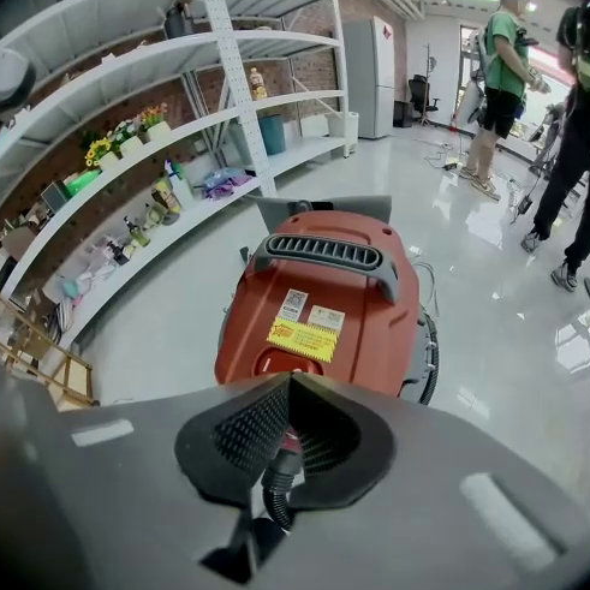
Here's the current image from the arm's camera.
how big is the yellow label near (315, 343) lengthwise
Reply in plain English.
Taking its longest dimension, the yellow label near (315, 343) measures about 56 millimetres.

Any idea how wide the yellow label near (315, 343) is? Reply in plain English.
In reality, the yellow label near (315, 343) is 25 millimetres wide.

